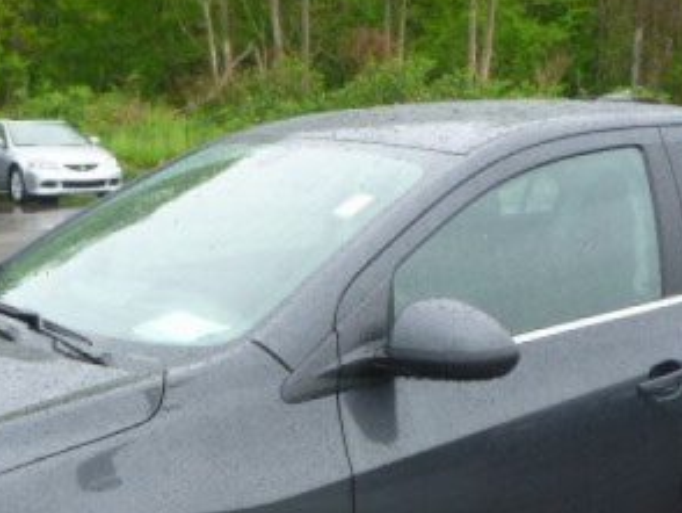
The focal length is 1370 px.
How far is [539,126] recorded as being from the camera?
3674 mm

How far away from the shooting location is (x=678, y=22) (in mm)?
51595

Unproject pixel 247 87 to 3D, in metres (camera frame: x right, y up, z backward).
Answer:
(-2.35, 4.21, -34.51)

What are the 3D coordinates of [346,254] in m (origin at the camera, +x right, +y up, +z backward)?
(0.01, 0.00, -3.17)

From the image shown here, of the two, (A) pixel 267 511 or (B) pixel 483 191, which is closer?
(A) pixel 267 511

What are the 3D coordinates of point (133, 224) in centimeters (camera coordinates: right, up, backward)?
(-59, 9, -391)

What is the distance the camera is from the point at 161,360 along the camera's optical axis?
3043 millimetres

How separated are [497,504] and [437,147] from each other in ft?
3.13

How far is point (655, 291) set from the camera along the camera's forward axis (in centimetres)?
362

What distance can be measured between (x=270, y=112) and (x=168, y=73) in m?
20.2

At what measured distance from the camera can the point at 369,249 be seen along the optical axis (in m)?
3.17

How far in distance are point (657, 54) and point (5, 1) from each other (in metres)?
25.2

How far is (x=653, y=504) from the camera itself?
11.5 feet

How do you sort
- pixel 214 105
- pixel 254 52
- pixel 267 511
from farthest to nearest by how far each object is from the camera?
pixel 254 52, pixel 214 105, pixel 267 511

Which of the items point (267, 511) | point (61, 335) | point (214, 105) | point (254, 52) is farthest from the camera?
point (254, 52)

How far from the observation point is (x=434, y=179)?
3361 millimetres

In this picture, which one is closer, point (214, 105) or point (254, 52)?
point (214, 105)

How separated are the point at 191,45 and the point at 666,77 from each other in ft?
60.4

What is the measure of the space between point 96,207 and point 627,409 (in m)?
1.79

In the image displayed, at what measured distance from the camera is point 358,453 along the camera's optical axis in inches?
116

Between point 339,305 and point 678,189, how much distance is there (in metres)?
1.18

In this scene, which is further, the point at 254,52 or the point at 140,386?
the point at 254,52

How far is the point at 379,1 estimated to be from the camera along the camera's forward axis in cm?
5092
